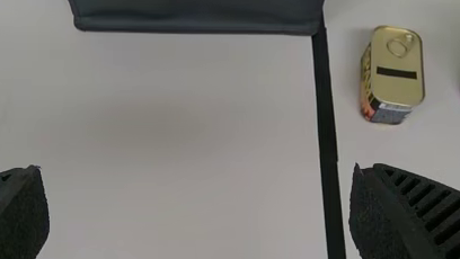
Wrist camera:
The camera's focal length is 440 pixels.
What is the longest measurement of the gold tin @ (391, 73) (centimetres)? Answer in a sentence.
I'd put the gold tin @ (391, 73) at 10.7 cm.
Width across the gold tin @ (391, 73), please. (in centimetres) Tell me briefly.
Looks like 6.2 cm.
